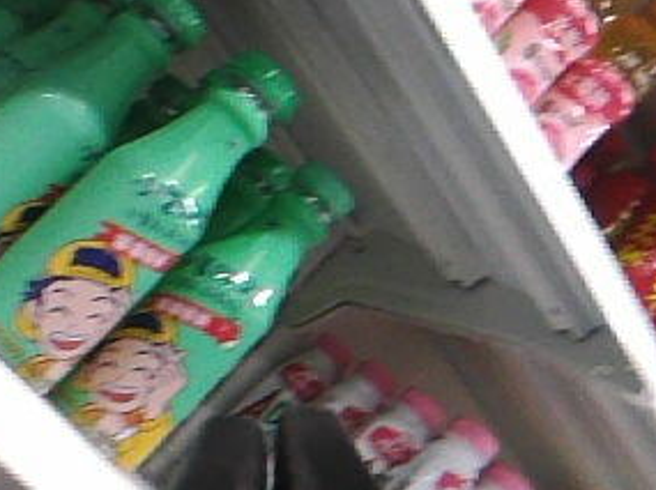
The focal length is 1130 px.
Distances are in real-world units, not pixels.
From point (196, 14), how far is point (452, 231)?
290 millimetres

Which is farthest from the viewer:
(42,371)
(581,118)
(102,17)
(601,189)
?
(601,189)

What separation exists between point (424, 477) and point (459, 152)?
0.272 m

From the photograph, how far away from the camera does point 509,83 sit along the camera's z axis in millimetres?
608

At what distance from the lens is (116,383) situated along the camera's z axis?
61.1 cm

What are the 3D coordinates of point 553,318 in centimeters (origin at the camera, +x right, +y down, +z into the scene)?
(15.7, 5.2, 80.6)

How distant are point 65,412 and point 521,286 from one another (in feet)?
1.187

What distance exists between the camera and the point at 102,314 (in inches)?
21.89

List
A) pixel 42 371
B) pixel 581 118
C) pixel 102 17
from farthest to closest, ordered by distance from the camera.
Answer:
pixel 581 118 → pixel 102 17 → pixel 42 371

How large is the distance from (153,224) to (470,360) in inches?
20.54

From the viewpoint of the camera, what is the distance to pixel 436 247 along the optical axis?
2.852 feet

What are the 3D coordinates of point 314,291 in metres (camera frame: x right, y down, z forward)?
(-0.013, 0.041, 0.993)

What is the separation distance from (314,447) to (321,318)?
0.876 m

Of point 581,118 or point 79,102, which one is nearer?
point 79,102

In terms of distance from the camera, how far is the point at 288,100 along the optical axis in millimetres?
590

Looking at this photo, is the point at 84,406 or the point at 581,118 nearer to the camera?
the point at 84,406

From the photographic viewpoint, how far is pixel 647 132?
103.8 cm

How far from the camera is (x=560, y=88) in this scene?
2.519 ft

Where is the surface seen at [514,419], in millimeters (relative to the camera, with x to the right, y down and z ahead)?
(169, 160, 1055)

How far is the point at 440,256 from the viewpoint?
873 millimetres

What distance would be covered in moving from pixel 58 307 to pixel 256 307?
0.121 m

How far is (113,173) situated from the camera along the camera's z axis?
1.825 ft

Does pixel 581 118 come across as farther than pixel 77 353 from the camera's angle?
Yes
